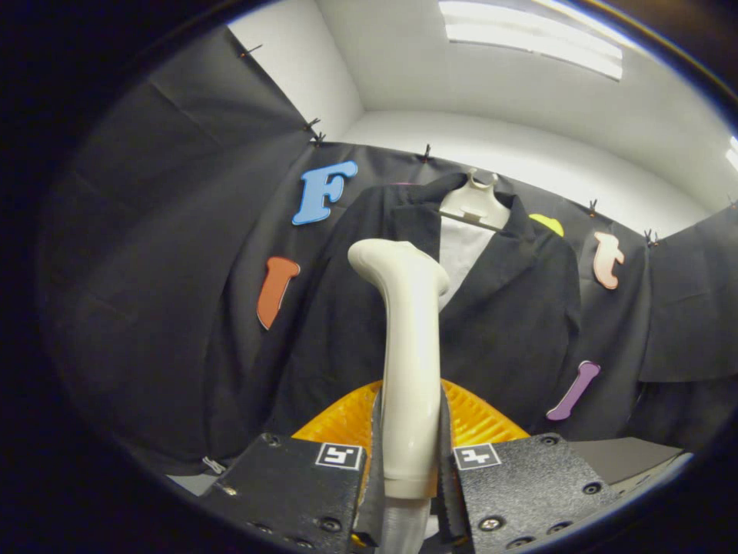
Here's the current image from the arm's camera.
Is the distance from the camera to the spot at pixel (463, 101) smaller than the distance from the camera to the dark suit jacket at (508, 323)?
No
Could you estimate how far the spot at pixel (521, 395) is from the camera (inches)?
Depth: 9.4 inches.
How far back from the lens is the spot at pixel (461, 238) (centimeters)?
Roughly 33.4 centimeters from the viewpoint.
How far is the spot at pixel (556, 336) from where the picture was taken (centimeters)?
The spot at pixel (556, 336) sits about 26.1 centimeters away.
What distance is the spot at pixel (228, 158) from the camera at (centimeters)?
66.4 centimeters or so.
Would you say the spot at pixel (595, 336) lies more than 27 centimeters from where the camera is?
Yes
